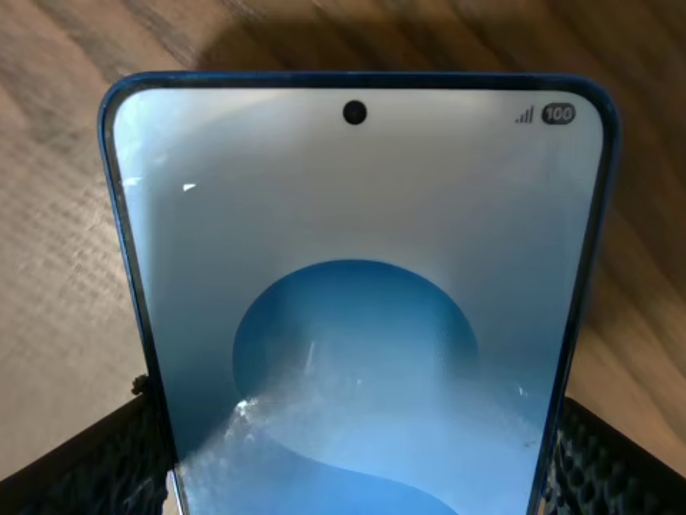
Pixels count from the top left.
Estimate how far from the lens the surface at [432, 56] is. 8.5 centimetres.
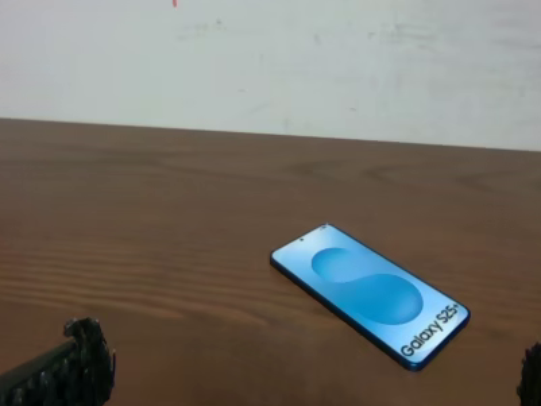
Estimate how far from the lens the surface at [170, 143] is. 59.4 centimetres.
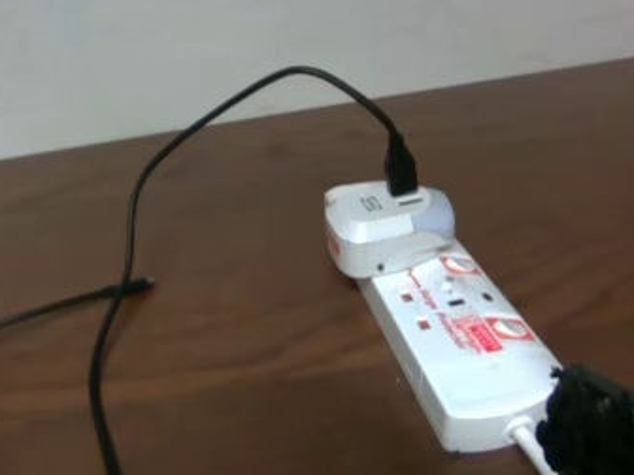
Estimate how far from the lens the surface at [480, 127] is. 56.1 centimetres.
